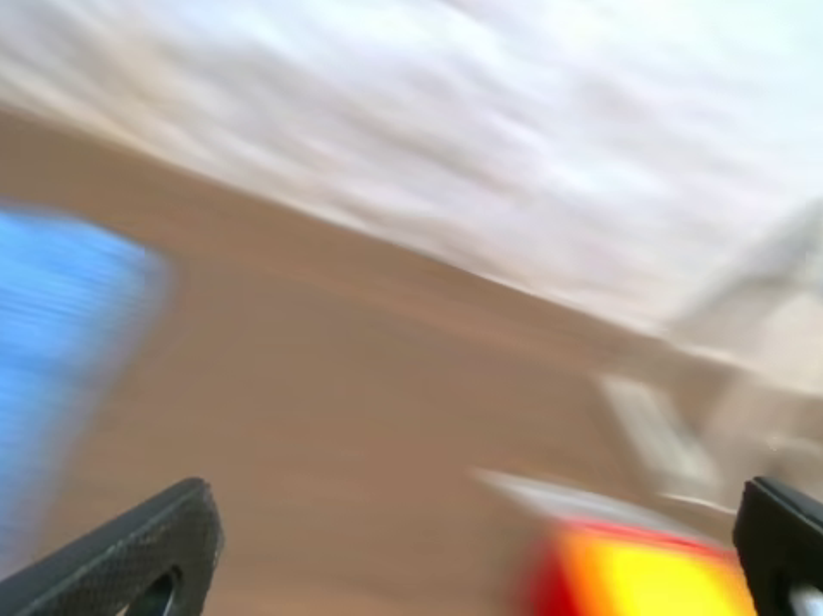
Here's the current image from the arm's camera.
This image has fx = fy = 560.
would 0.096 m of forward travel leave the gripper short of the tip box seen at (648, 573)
Yes.

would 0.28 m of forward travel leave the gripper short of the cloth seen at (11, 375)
No.

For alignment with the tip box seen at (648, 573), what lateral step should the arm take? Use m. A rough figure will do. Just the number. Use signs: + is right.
+0.09

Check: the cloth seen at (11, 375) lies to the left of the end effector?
Yes.

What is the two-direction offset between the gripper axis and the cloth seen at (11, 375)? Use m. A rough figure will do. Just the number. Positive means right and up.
(-0.24, -0.08)

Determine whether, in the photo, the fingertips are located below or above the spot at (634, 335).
Below.

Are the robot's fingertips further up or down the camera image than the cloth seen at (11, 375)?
Down.

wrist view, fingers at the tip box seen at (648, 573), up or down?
down

